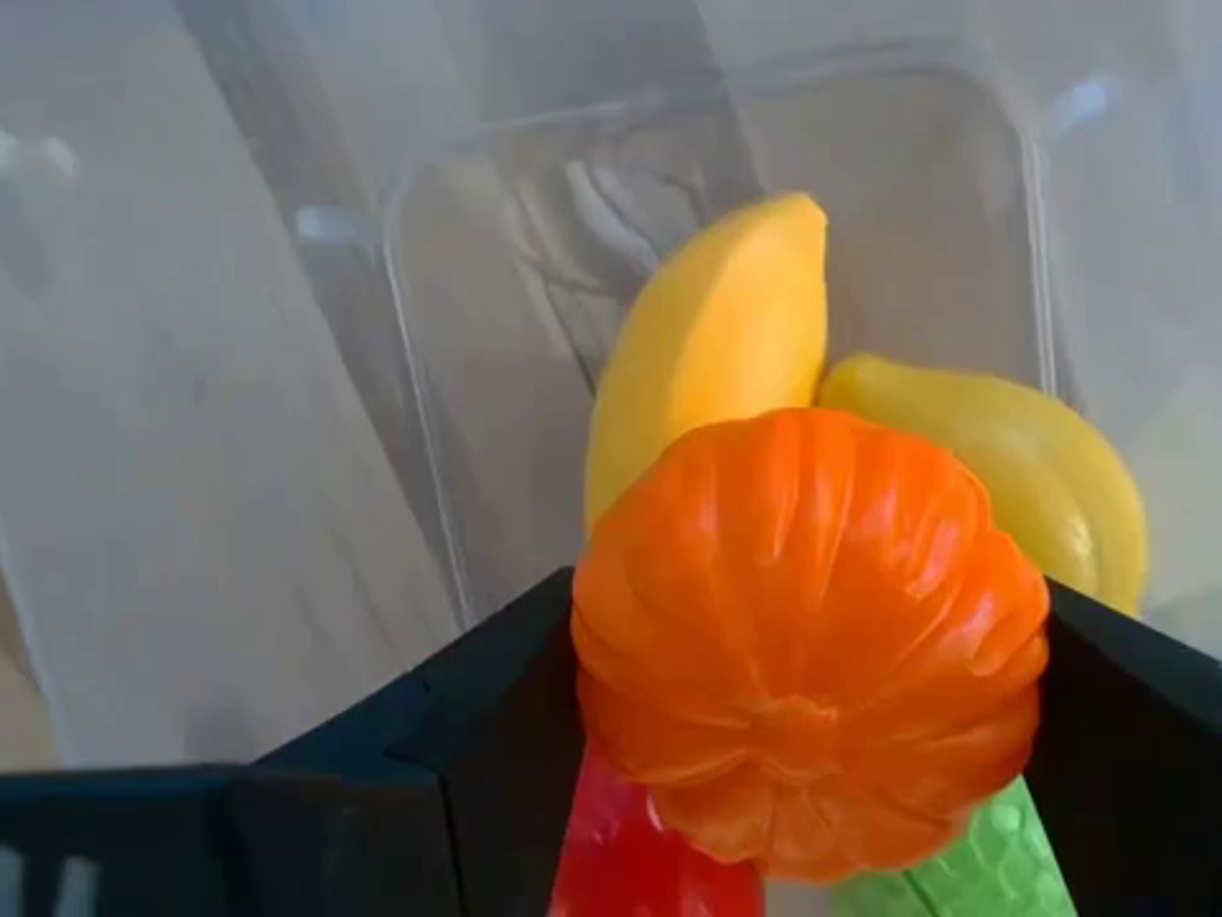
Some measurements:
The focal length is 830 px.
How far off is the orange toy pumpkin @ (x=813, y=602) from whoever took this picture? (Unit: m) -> 0.077 meters.
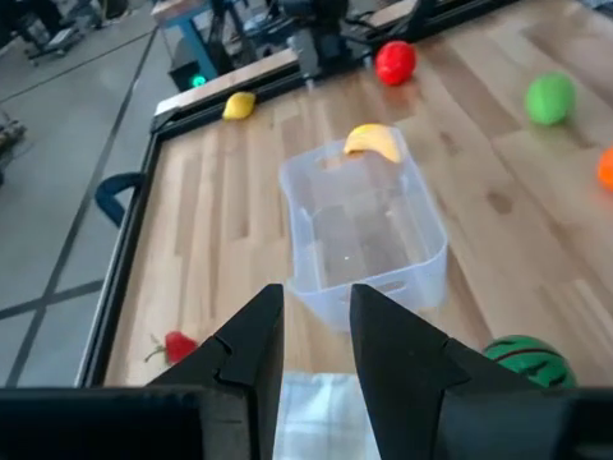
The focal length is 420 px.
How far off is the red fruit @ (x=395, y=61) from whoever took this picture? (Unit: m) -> 0.628 meters.
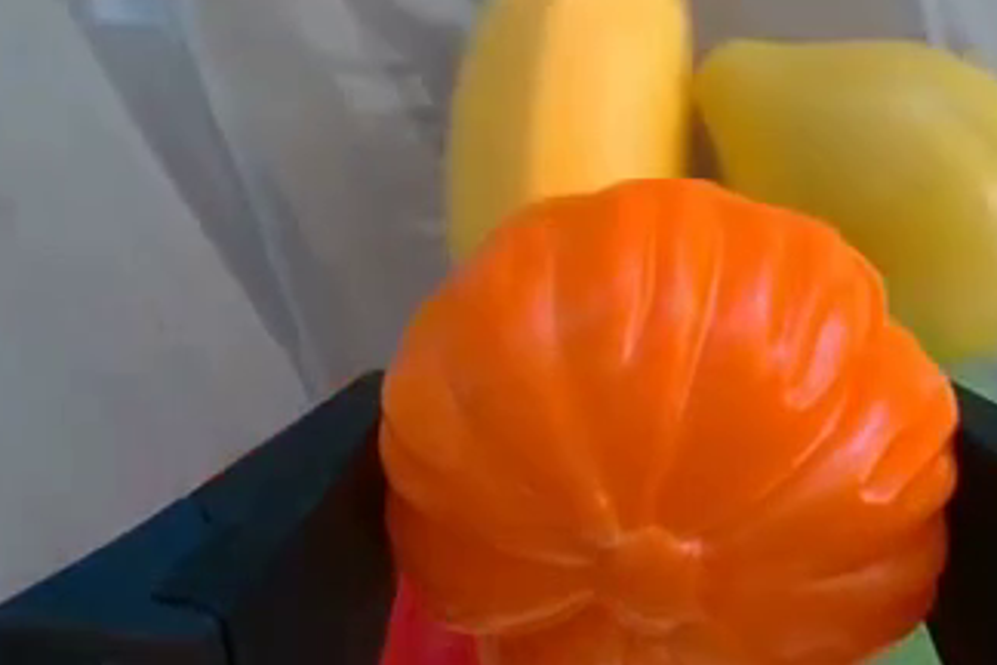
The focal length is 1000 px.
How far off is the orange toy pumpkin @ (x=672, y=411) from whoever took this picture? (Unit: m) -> 0.078 meters.
